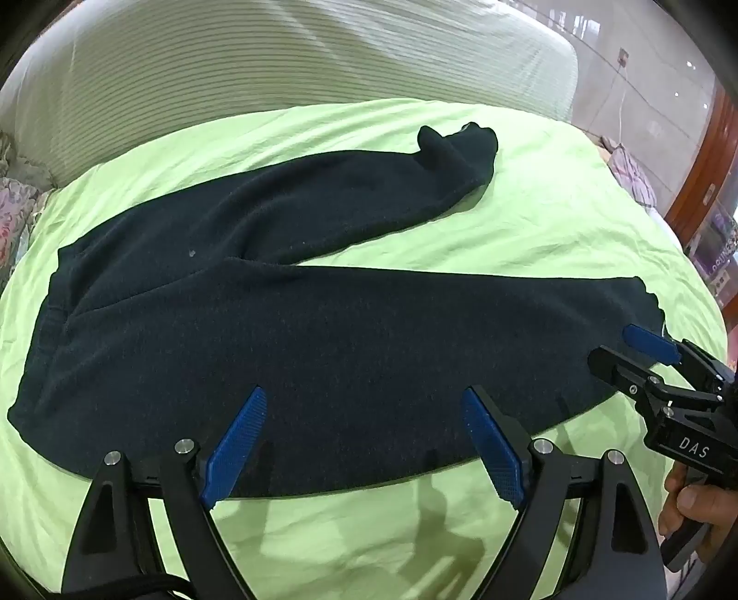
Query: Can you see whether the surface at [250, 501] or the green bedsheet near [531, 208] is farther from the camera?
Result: The green bedsheet near [531, 208] is farther.
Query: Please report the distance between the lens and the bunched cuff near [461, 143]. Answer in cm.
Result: Around 32.9 cm.
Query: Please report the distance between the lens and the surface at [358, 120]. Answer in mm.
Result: Depth: 367 mm.
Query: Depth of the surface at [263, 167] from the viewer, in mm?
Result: About 280 mm.
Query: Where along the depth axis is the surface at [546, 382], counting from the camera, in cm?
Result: Roughly 16.7 cm.
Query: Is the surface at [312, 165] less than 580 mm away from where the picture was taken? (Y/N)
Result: Y
